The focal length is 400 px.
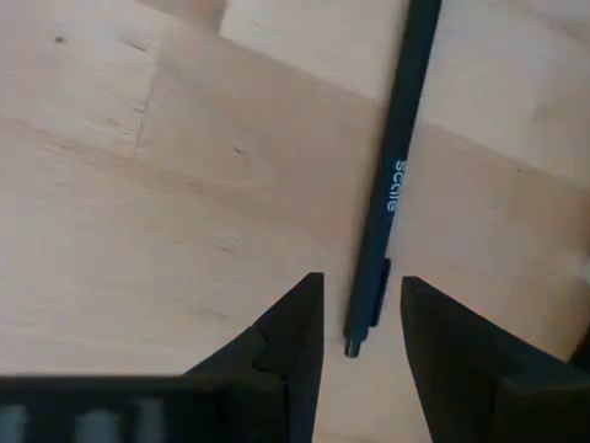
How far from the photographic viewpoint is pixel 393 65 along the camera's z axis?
0.130 meters

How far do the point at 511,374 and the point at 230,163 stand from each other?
108 mm

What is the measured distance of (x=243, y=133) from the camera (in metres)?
0.135

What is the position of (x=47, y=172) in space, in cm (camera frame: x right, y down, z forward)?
(-8.1, -1.6, 13.6)

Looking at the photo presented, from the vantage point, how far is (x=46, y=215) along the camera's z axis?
5.57 inches

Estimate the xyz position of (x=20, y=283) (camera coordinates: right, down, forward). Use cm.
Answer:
(-9.8, 2.2, 14.9)

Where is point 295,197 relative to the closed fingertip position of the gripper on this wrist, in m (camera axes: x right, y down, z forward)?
(-0.019, -0.027, 0.036)

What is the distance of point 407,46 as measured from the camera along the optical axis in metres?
0.125

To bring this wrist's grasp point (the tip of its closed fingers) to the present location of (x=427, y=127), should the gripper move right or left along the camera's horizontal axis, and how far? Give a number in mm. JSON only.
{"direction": "right", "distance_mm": 27}

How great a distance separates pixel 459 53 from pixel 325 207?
7.0 centimetres

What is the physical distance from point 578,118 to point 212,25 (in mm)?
133

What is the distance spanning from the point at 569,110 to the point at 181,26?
0.451 feet

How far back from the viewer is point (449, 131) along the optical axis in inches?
5.42

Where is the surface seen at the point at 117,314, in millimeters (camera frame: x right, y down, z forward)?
(-67, 35, 156)

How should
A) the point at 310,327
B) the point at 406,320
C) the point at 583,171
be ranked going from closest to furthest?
the point at 310,327 < the point at 406,320 < the point at 583,171

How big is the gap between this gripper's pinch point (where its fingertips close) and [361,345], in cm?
7.0

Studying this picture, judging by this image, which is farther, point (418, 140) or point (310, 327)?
point (418, 140)

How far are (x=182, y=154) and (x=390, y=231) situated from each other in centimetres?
7.8

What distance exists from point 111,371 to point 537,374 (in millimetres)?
160

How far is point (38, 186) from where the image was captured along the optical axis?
0.138 metres

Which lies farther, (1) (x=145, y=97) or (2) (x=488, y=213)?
(2) (x=488, y=213)

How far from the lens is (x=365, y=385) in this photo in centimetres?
17.6

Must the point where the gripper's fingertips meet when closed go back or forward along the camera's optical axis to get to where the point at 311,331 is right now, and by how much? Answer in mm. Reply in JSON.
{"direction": "back", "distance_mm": 36}

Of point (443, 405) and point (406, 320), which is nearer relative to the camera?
point (443, 405)

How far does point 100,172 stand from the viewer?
137 millimetres

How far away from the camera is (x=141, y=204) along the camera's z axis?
0.142m

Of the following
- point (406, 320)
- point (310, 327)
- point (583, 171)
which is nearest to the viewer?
point (310, 327)
